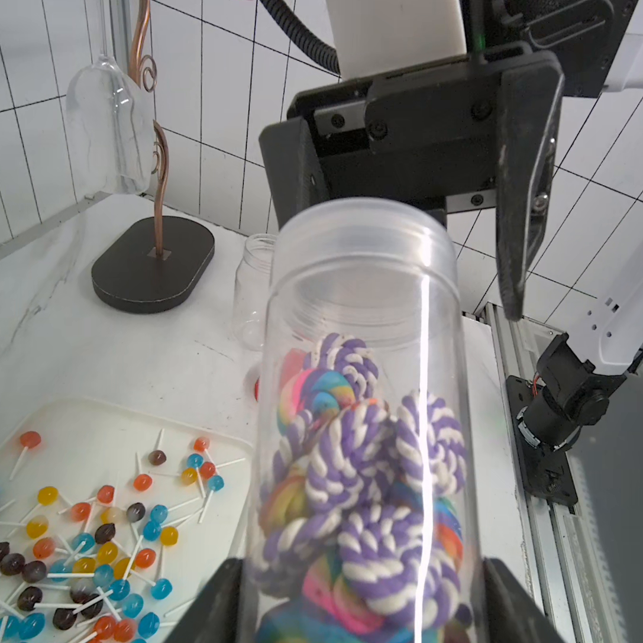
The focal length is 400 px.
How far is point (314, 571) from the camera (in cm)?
6.5
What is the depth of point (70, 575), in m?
0.291
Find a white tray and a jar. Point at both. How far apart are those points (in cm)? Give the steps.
White tray: at (94, 435), depth: about 37.5 cm
Jar: at (362, 583), depth: about 6.3 cm
Difference in the image plane: about 25.2 cm
Depth difference = 37.5 - 6.3 = 31.2 cm
Total distance = sqrt(difference in the image plane^2 + depth difference^2) = sqrt(25.2^2 + 31.2^2) = 40.1 cm
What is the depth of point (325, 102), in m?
0.156
